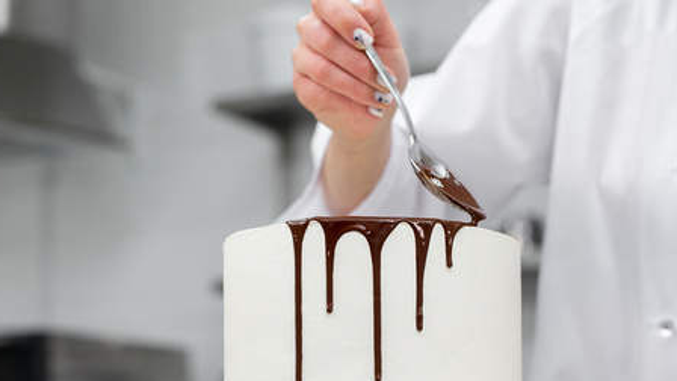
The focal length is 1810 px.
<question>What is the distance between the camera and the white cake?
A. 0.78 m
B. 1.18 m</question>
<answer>B.</answer>
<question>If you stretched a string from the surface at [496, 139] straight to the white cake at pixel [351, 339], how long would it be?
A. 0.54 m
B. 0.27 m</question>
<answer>A.</answer>
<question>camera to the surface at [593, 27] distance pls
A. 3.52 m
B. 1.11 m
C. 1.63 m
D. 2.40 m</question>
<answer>C.</answer>
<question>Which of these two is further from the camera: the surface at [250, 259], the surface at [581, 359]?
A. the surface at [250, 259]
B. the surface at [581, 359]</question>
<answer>B.</answer>
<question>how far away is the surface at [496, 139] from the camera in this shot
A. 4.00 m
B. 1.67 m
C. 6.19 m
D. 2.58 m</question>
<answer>B.</answer>
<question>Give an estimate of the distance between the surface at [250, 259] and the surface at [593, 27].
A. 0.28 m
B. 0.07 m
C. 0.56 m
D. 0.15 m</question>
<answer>C.</answer>
